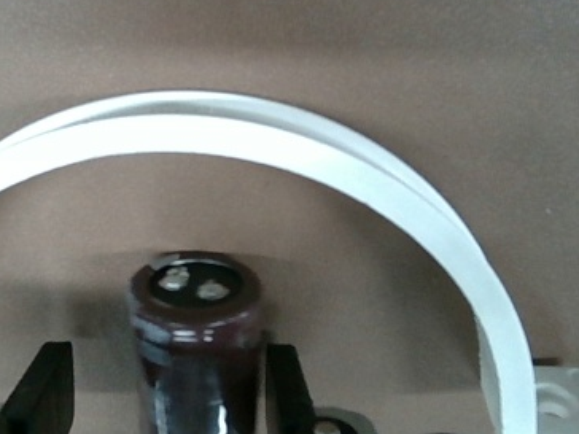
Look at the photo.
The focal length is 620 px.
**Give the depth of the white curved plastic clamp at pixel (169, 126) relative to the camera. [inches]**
4.6 in

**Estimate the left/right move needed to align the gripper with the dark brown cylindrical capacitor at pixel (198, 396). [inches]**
right: 0.3 in

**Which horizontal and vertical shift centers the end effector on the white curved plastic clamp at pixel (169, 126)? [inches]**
right: 0.1 in; up: 2.9 in

